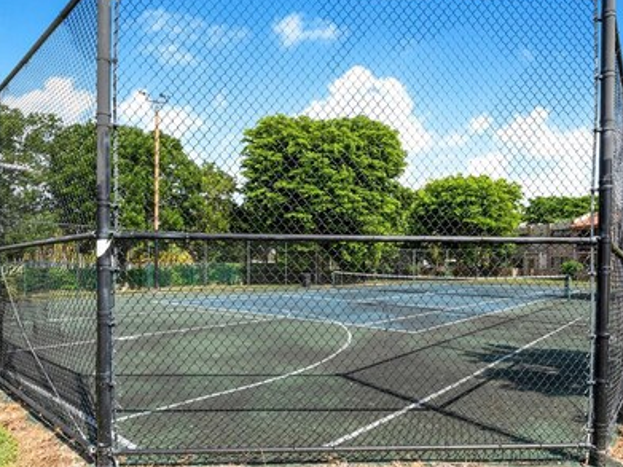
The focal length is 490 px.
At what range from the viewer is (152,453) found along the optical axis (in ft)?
11.0

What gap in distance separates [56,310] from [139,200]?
2103 millimetres

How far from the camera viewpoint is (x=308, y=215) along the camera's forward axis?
3.64m

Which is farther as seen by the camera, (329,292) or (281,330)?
(281,330)

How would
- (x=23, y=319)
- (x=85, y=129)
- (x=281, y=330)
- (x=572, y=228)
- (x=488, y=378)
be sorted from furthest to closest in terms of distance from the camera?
(x=281, y=330) > (x=488, y=378) > (x=23, y=319) > (x=572, y=228) > (x=85, y=129)

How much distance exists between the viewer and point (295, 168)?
13.8 feet

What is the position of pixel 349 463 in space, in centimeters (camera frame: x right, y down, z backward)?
(29, 173, -353)

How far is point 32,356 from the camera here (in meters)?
5.46

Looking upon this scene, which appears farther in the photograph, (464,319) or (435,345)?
(464,319)

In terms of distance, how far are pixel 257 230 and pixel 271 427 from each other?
197 centimetres

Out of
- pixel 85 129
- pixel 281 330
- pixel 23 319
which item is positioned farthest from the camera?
pixel 281 330

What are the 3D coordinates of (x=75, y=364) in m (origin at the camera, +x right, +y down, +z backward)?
(-2.57, 1.44, -5.33)

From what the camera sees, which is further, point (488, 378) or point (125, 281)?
point (488, 378)

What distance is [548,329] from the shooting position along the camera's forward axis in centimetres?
1198

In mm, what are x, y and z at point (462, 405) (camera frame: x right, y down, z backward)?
(1700, 1935, -5269)

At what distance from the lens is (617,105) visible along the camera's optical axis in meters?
3.93

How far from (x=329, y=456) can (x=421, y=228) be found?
1993 mm

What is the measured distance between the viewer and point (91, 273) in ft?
13.0

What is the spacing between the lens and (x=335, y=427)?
4.53m

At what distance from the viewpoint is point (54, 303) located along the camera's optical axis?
16.8 feet

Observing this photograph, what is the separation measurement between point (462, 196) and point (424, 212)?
342mm

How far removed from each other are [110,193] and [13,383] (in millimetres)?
3558

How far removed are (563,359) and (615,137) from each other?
5590mm
